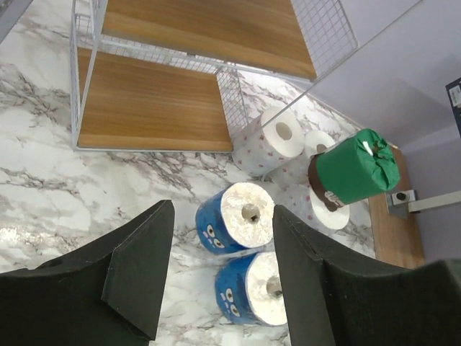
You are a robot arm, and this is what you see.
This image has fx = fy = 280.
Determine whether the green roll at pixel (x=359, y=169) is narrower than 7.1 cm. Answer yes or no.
no
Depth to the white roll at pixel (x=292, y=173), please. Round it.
61 cm
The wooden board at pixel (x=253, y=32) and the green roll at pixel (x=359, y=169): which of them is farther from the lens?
the green roll
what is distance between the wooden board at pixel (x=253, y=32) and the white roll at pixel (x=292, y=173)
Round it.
32 cm
